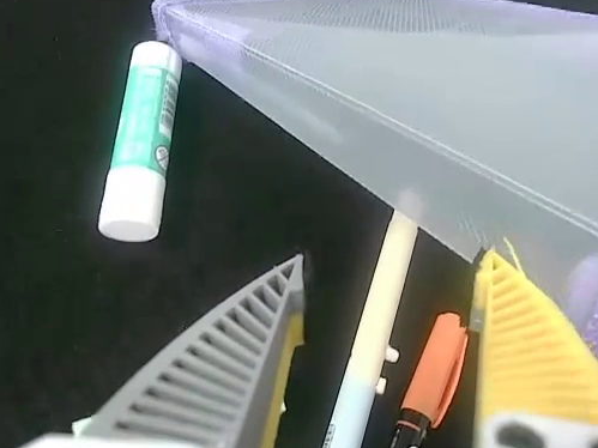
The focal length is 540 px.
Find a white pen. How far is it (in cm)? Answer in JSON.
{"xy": [373, 350], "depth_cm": 20.6}
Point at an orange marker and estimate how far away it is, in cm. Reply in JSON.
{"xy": [423, 380], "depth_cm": 20.1}
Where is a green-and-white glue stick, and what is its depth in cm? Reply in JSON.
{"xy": [138, 140], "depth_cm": 21.2}
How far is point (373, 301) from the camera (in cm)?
21.5
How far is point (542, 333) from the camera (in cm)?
10.3
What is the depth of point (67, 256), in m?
0.208
